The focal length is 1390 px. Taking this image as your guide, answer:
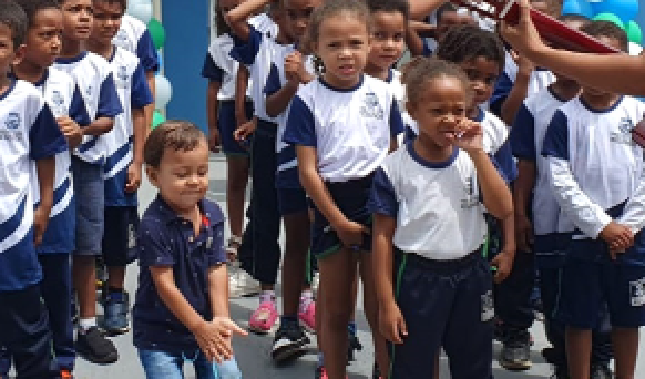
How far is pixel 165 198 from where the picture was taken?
411 cm

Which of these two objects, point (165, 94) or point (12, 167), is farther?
point (165, 94)

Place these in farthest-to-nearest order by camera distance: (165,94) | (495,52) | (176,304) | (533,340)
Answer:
(165,94) → (533,340) → (495,52) → (176,304)

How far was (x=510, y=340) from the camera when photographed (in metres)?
5.39

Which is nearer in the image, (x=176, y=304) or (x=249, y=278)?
(x=176, y=304)

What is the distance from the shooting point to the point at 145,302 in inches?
164

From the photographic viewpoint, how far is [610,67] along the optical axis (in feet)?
11.4

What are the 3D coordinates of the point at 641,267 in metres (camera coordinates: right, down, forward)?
(1.02, 0.25, 4.67)

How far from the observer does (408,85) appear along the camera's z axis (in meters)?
4.08

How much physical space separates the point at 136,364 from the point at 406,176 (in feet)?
5.58

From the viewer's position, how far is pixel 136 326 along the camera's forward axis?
4160mm

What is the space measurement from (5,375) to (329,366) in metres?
1.15

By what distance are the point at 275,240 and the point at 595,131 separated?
1.62 m

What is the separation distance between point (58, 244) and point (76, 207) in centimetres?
55

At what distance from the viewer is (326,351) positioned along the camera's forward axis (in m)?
4.63

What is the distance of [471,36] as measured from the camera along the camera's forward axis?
4734 mm

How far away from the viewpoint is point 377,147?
4725 mm

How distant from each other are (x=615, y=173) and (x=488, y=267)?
706 millimetres

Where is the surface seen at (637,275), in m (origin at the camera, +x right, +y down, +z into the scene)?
(1.00, 0.28, 4.66)

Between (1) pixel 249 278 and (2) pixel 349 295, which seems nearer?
(2) pixel 349 295

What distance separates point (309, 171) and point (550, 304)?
0.97 m

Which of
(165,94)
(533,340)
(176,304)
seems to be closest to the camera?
(176,304)

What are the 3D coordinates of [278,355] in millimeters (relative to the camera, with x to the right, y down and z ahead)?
(-168, 623, 5278)
